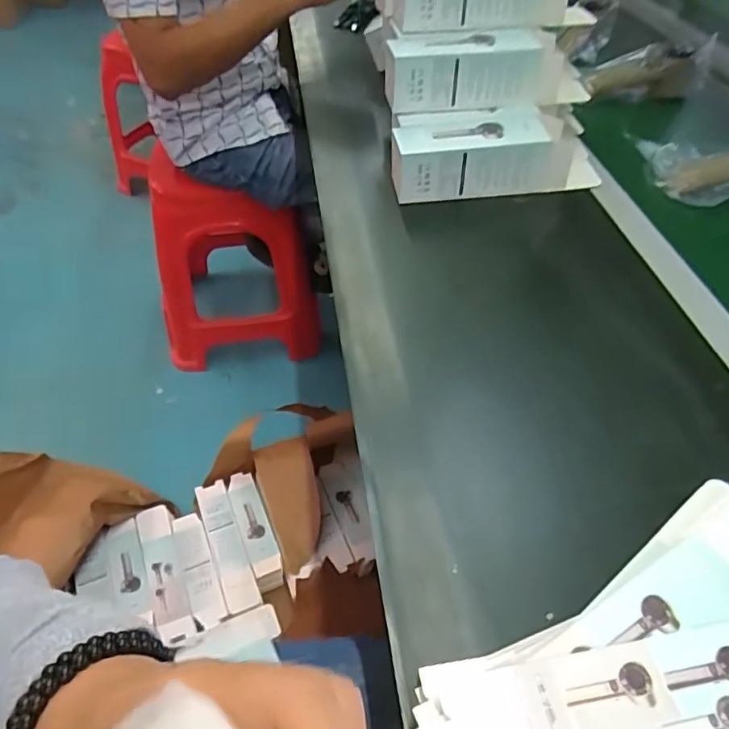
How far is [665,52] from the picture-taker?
0.768 meters

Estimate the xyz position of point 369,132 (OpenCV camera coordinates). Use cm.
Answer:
(0.8, -34.2, 81.0)

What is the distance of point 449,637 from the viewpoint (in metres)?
0.320

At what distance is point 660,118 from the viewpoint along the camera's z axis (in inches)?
32.30

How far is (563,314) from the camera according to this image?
49.2cm

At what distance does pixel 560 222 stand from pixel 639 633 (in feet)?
1.356

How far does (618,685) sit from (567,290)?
33.4cm

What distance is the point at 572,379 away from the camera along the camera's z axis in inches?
18.36

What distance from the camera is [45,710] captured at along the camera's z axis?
0.608ft

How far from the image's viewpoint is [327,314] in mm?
1486

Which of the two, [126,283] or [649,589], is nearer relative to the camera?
[649,589]

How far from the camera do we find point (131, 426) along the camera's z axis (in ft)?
6.598

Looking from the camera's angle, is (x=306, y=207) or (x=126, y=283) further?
(x=126, y=283)

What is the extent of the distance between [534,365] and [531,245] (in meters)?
0.145

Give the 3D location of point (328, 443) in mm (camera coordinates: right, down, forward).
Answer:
(-74, 164, 1131)

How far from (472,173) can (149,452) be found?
1796 mm

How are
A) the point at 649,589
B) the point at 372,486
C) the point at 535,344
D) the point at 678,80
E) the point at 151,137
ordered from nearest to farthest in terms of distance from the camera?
the point at 649,589 → the point at 372,486 → the point at 535,344 → the point at 678,80 → the point at 151,137

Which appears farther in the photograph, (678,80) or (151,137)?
(151,137)

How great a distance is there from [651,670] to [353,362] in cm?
28.1

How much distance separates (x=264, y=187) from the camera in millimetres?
1059

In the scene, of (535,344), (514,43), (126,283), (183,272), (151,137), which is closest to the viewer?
(535,344)

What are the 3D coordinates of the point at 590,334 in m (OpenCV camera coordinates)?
(0.197, -0.026, 0.477)

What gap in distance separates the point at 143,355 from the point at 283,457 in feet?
3.300
